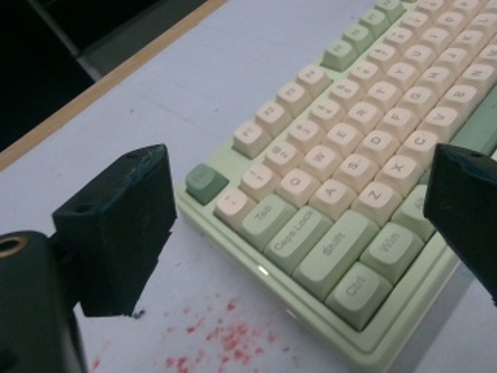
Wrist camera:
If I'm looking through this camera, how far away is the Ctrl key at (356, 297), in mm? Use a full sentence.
The camera is separated from the Ctrl key at (356, 297) by 130 millimeters.
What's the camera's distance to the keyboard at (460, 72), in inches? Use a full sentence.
From the viewpoint of this photo, the keyboard at (460, 72) is 7.5 inches away.
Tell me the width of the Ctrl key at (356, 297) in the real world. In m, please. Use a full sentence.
From the image, the width of the Ctrl key at (356, 297) is estimated at 0.016 meters.
